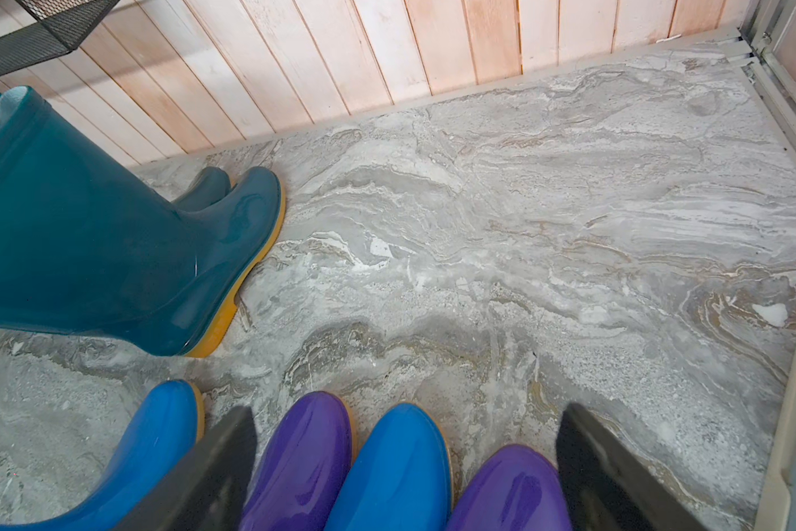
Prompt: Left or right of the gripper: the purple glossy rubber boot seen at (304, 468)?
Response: left

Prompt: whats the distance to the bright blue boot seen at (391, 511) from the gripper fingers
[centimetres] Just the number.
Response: 23.5

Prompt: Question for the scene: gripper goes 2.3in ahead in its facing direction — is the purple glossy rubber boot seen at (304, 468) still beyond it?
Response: yes

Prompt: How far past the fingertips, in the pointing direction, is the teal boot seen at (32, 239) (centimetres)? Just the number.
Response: 18.9

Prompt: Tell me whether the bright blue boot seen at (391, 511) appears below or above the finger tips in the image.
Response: below

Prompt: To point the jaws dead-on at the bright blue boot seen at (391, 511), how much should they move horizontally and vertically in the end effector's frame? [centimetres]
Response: 1.4 left; 21.6 down

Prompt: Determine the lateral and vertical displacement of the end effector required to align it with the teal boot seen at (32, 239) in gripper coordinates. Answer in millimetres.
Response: 294 left; 63 down

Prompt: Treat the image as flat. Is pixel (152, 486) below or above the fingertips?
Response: below

